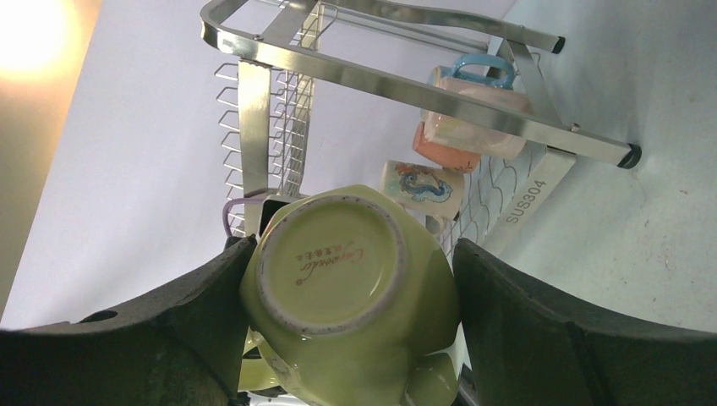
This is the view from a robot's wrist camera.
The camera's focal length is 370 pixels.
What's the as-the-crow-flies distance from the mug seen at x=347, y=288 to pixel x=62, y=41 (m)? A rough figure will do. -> Straight line: 1.27 m.
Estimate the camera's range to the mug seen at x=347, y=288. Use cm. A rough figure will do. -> That's 10 cm.
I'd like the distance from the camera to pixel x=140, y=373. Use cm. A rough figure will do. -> It's about 6 cm away.
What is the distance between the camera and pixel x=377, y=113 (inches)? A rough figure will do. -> It's about 36 in away.
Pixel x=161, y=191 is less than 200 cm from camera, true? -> yes
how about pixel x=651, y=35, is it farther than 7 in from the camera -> yes
